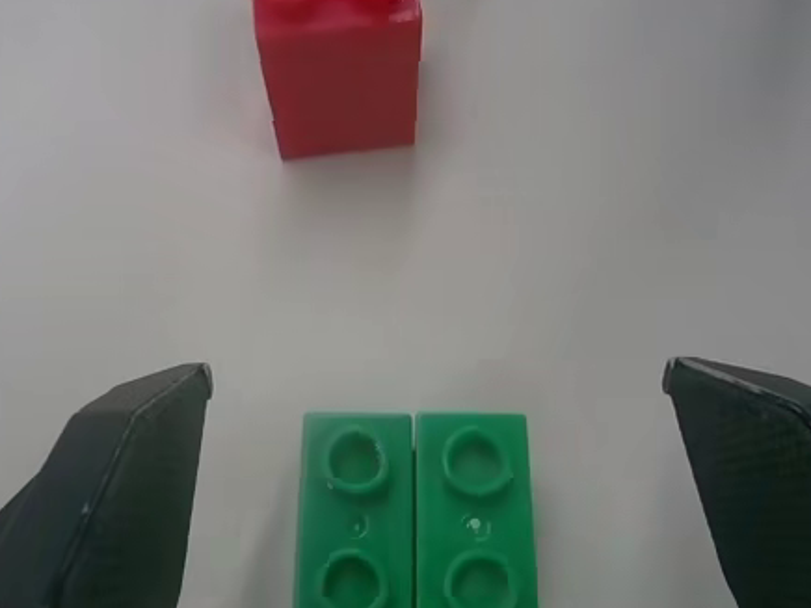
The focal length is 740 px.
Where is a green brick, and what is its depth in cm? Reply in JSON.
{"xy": [477, 553], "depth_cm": 9.7}
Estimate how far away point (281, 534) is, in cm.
12.2
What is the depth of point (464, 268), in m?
0.144
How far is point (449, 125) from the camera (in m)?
0.159
